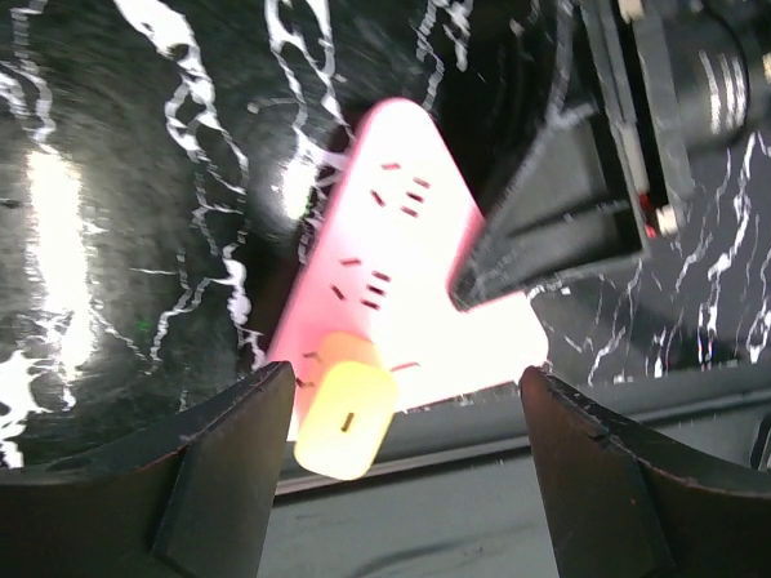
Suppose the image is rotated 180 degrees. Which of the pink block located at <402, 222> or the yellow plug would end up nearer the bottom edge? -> the pink block
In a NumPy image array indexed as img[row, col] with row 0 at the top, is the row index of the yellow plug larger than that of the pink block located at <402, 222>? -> yes
